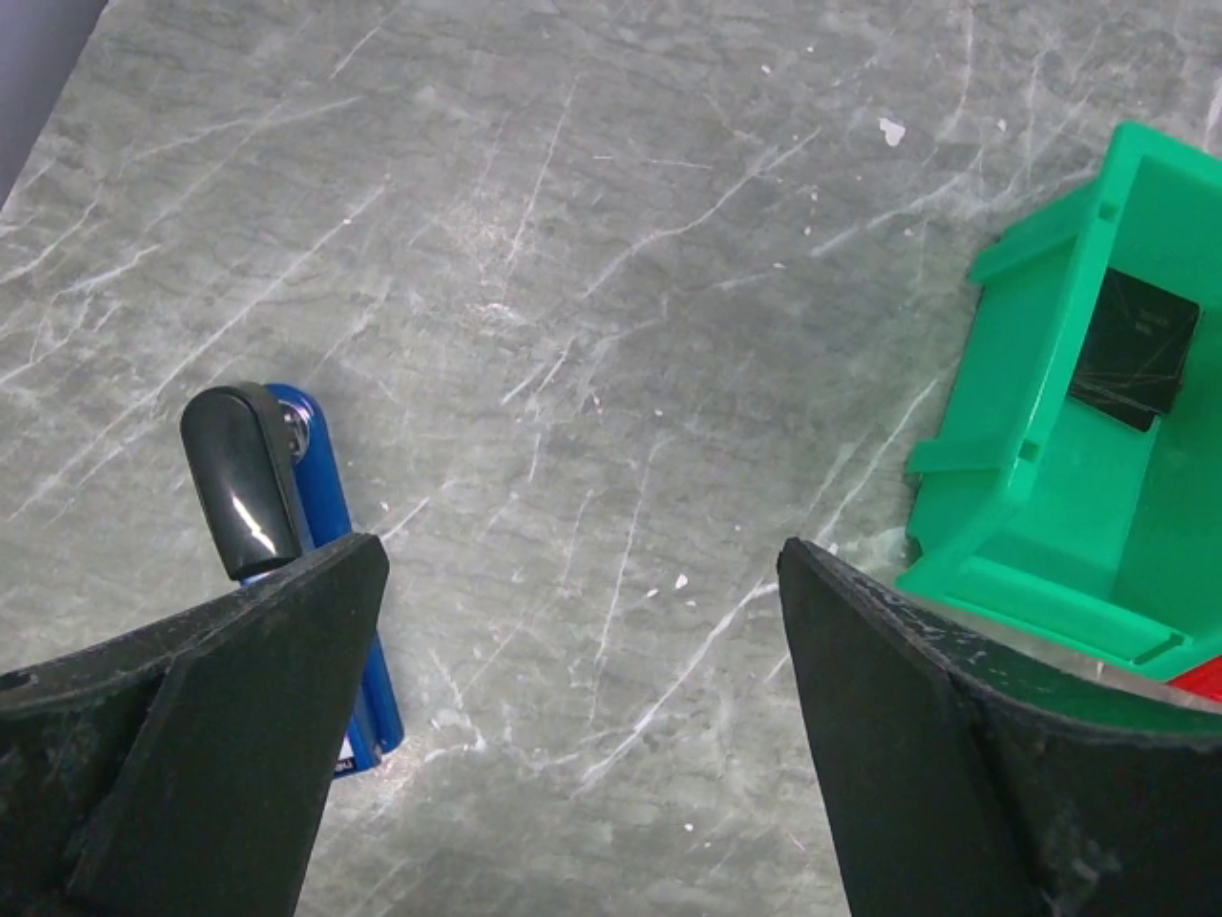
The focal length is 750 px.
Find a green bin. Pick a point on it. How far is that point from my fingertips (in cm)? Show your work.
Where the fingertips would meet: pixel (615, 558), depth ≈ 14.9 cm
Green bin: pixel (1066, 524), depth ≈ 33.4 cm
Ahead = object depth - fingertip depth = 33.4 - 14.9 = 18.5 cm
Right of the fingertips ≈ 20.4 cm
Down from the fingertips ≈ 0.9 cm
Straight-line distance = √(ahead² + right² + down²) = √(18.5² + 20.4² + 0.9²) = 27.6 cm
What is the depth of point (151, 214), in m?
0.302
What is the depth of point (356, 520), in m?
0.304
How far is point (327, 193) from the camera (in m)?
0.309
